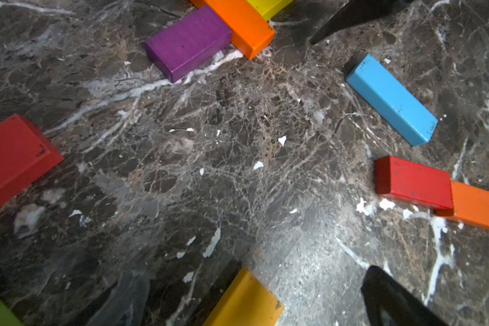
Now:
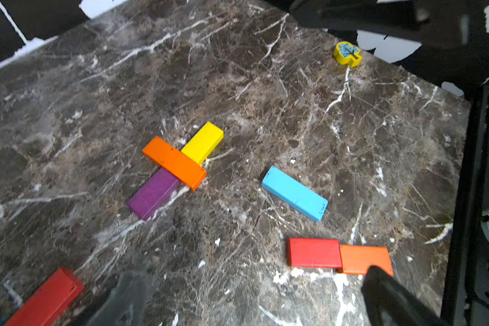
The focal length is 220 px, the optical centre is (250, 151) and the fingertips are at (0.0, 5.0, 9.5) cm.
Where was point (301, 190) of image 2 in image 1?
[407, 98]
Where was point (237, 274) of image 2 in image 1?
[308, 191]
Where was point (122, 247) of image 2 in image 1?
[131, 113]
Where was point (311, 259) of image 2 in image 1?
[416, 190]
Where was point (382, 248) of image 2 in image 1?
out of view
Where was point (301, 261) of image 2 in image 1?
[403, 190]
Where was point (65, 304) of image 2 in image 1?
[25, 179]
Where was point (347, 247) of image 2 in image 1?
[459, 185]
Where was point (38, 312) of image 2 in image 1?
out of view
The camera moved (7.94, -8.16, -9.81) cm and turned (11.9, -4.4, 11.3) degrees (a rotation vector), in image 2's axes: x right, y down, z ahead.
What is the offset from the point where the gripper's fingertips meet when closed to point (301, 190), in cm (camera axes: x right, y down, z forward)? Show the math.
Match in image 1: (407, 98)
Lens distortion: small
With the camera's turn undone = (407, 98) rotated by (-11.9, 4.4, -11.3) degrees = (417, 111)
Disparity in x = 417 - 301 = 116 px
Pixels from centre = 417 - 250 = 167 px
Depth = (focal length * move right - pixels from centre * move ahead) / disparity = (220 * 7.94 - 167 * (-9.81)) / 116 = (1746.8 - (-1638.27)) / 116 = 3385.07 / 116 = 29.2 cm
Right of the camera ≈ 6.7 cm
Down from the camera ≈ 4.8 cm
From the fingertips = (right, down, depth) - fingertips = (6.7, 4.8, 29.2) - (0.0, 5.0, 9.5) = (6.7, -0.2, 19.7) cm
Between the fingers? no
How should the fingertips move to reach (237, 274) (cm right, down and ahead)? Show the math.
Match in image 1: (308, 191)
Lens distortion: small
With the camera's turn undone = (308, 191) rotated by (-11.9, 4.4, -11.3) degrees = (342, 227)
Disparity in x = 342 - 237 = 105 px
Pixels from centre = 342 - 250 = 92 px
Depth = (focal length * move right - pixels from centre * move ahead) / disparity = (220 * 7.94 - 92 * (-9.81)) / 105 = (1746.8 - (-902.52)) / 105 = 2649.32 / 105 = 25.2 cm
Right of the camera ≈ -1.6 cm
Down from the camera ≈ 13.2 cm
From the fingertips = (right, down, depth) - fingertips = (-1.6, 13.2, 25.2) - (0.0, 5.0, 9.5) = (-1.6, 8.2, 15.7) cm
Between the fingers? no
